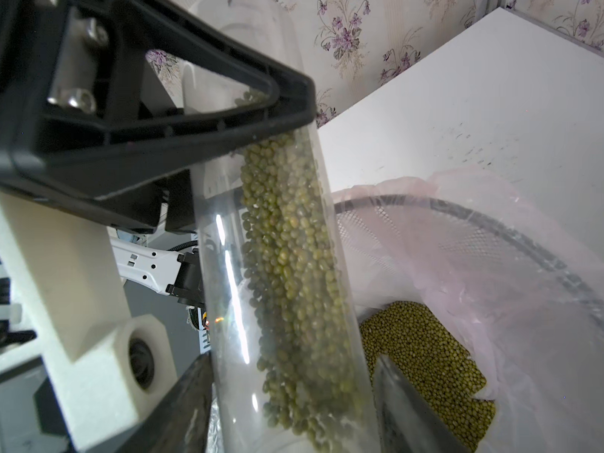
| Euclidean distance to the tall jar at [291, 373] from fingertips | 0.7 centimeters |
